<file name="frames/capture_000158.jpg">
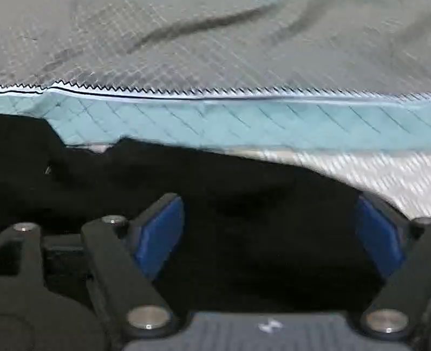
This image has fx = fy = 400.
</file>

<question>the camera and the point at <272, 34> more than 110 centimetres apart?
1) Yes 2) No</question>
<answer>2</answer>
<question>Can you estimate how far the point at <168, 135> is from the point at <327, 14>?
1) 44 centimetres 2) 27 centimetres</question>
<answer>2</answer>
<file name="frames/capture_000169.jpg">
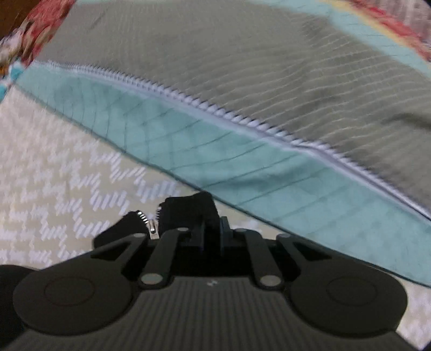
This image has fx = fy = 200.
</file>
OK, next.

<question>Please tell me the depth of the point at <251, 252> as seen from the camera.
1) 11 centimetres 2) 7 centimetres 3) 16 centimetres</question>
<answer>2</answer>
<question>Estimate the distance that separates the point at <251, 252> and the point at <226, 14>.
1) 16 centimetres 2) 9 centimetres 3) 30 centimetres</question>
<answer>3</answer>
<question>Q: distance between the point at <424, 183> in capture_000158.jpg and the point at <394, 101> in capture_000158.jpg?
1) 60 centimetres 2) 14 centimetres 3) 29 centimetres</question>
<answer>2</answer>
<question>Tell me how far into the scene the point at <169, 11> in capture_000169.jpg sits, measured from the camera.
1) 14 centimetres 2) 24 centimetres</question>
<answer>2</answer>
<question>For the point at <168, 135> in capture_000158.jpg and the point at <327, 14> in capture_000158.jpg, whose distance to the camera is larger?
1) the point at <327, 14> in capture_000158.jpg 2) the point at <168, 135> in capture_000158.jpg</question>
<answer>1</answer>
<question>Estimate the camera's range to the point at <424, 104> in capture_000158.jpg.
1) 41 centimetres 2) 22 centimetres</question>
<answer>1</answer>
